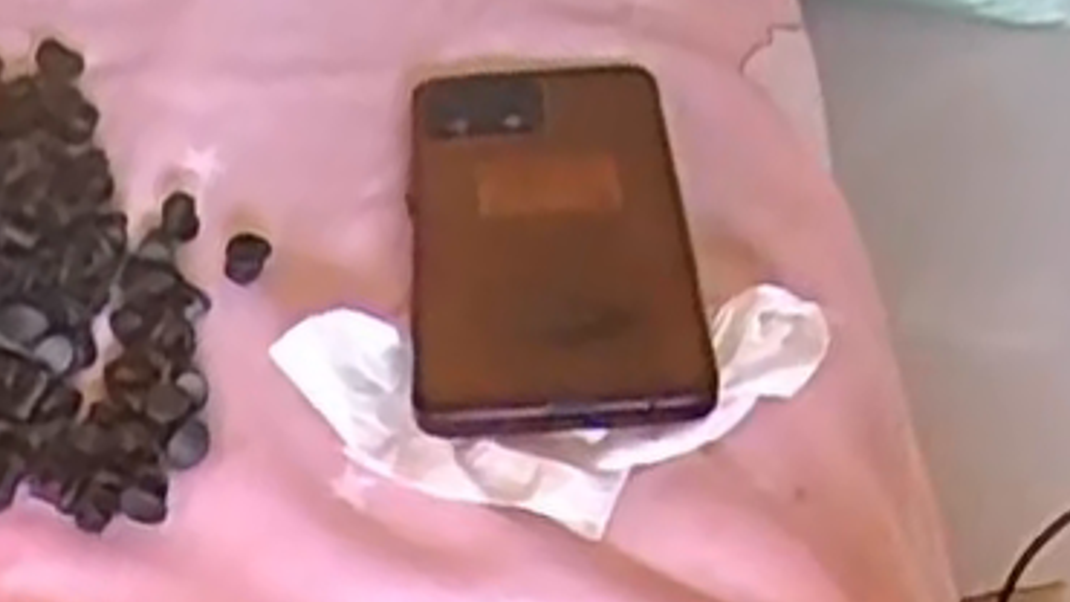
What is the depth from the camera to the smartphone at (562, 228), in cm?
49.3
